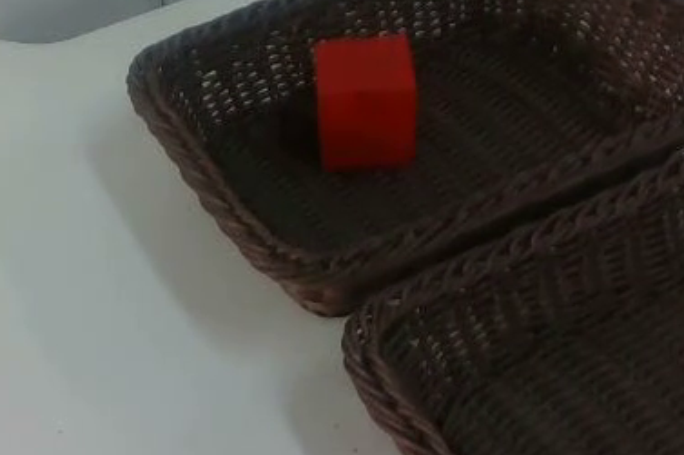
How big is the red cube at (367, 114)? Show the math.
True size ≈ 6.7 cm
Edges: (362, 39), (371, 167)
Size in pixels = sqrt((371 - 362)^2 + (167 - 39)^2) = 128 px
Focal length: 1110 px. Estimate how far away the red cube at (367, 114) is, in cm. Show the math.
Distance = focal length * true size / size in pixels = 1110 * 6.7 / 128 = 58.1 cm
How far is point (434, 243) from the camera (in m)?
0.486
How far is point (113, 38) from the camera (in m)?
0.715
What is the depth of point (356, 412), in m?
0.515
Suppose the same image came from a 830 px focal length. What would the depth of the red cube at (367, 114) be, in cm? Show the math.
Distance = focal length * true size / size in pixels = 830 * 6.7 / 128 = 43.4 cm
